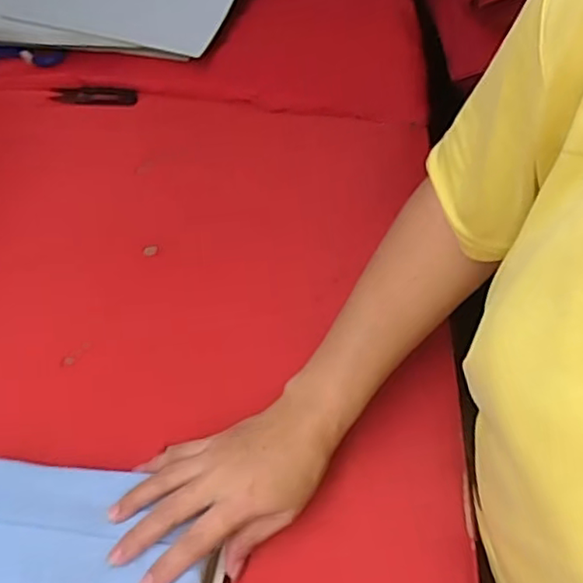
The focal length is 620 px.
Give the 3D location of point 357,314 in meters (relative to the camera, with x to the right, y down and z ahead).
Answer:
(0.046, 0.016, 0.426)

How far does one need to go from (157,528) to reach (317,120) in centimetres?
41.7

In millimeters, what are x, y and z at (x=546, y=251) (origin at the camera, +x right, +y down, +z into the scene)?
(107, -17, 259)

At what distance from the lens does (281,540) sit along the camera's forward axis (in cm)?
43.1

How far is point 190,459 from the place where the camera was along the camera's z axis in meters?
0.426

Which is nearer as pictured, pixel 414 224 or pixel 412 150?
pixel 414 224

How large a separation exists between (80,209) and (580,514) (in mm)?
520

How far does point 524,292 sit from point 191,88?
0.492 metres

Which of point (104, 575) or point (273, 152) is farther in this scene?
point (273, 152)

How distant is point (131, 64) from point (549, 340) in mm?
581

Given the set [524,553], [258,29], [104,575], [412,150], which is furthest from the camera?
[258,29]

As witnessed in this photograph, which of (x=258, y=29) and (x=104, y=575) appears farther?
(x=258, y=29)

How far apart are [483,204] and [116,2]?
0.931 meters

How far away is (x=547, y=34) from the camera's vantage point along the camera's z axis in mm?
259

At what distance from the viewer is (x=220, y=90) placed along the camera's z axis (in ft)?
2.140

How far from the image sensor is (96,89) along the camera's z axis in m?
0.678

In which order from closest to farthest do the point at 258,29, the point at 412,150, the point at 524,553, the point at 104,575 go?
1. the point at 524,553
2. the point at 104,575
3. the point at 412,150
4. the point at 258,29

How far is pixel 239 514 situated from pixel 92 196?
364 mm

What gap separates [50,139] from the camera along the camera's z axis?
2.159 ft

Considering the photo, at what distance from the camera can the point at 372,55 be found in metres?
0.682

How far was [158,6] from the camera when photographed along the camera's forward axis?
110.3cm

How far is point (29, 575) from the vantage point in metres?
0.399

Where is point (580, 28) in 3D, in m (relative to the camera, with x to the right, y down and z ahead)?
(0.111, -0.101, 0.237)
